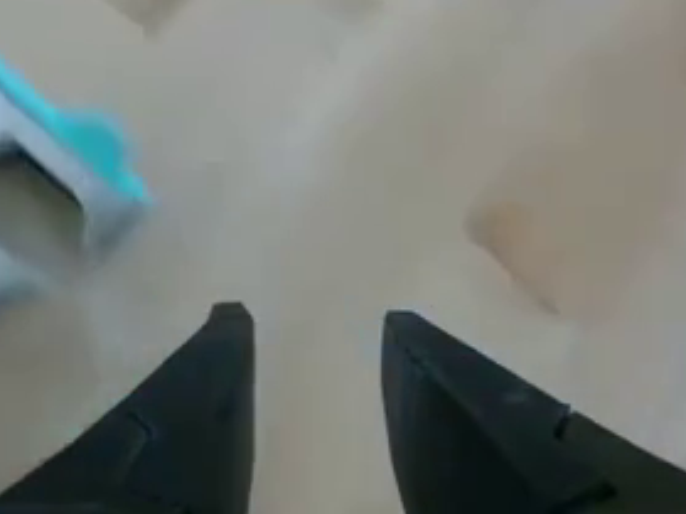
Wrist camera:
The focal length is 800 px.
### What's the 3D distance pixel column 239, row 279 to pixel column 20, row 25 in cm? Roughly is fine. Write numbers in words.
Eight centimetres

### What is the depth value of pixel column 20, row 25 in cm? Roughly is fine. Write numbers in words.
Eighteen centimetres

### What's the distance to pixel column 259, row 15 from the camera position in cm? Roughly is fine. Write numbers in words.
Twenty-one centimetres

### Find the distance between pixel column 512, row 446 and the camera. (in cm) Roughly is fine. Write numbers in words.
Seven centimetres

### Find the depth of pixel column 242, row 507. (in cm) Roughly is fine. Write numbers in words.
Nine centimetres

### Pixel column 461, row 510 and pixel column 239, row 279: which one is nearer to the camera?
Pixel column 461, row 510

